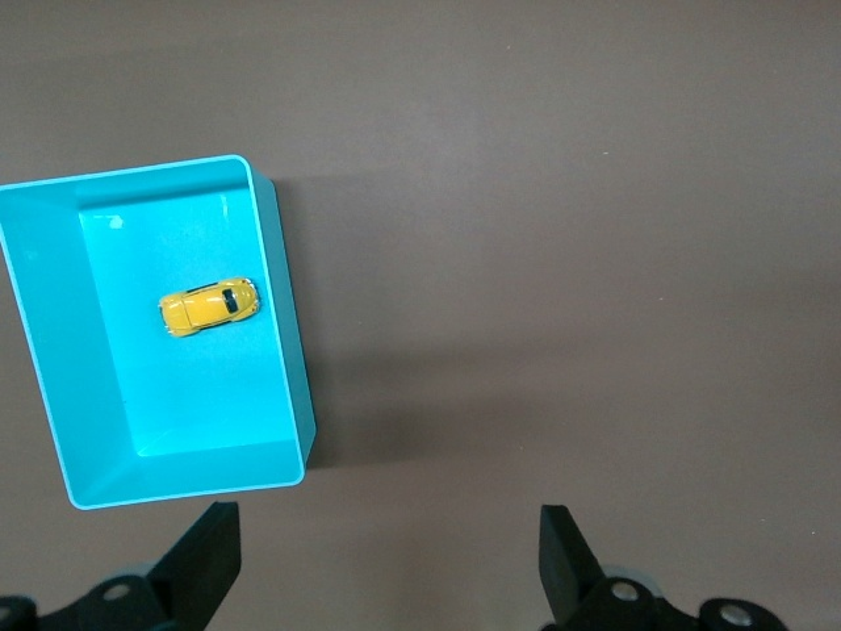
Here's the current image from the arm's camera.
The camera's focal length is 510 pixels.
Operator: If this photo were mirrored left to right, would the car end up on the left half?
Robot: No
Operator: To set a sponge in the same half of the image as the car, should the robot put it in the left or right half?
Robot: Left
